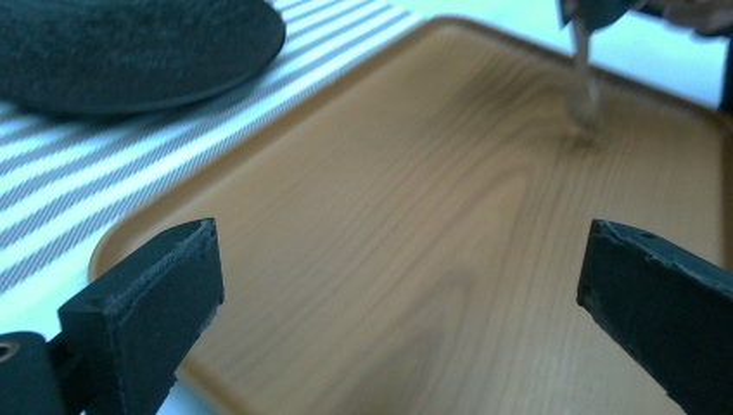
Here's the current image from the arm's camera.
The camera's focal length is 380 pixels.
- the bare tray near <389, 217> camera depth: 206 millimeters
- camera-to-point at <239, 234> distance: 188 millimeters
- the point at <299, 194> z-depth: 209 millimeters
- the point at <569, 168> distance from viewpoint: 249 millimeters
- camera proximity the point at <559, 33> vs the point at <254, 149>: The point at <254, 149>
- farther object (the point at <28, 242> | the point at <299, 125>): The point at <299, 125>
